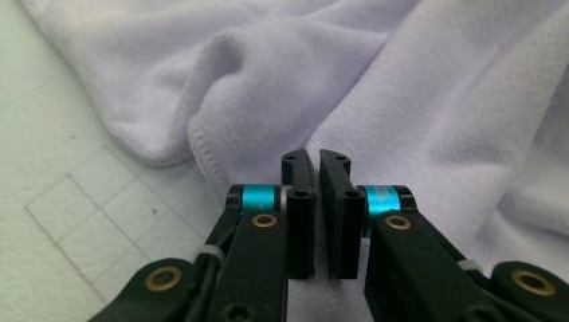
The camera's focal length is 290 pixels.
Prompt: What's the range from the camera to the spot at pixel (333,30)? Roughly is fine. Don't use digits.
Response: One hundred forty-five millimetres

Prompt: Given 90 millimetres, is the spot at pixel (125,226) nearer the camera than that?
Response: No

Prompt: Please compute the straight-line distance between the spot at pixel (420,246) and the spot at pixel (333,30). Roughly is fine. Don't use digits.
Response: One hundred eighteen millimetres

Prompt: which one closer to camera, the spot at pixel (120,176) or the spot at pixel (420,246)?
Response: The spot at pixel (420,246)

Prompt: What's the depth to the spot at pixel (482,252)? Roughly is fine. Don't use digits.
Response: One hundred six millimetres

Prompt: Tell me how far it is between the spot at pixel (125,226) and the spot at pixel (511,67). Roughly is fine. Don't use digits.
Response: One hundred seventy-seven millimetres

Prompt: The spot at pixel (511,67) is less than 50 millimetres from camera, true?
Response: No

